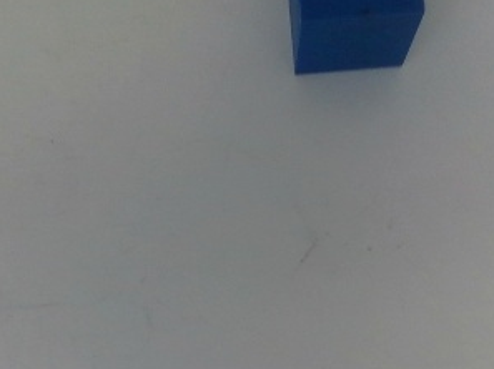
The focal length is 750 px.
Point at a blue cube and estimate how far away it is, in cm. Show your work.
Position in the image: (353, 20)
Edges: (291, 29), (416, 29)
Span in pixels = 416 - 291 = 125 px
Physical span: about 5.3 cm
Depth = focal length * physical span / span in pixels = 750 * 5.3 / 125 = 31.8 cm
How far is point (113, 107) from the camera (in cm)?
36.1
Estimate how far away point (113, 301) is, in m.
0.35
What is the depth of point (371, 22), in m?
0.31
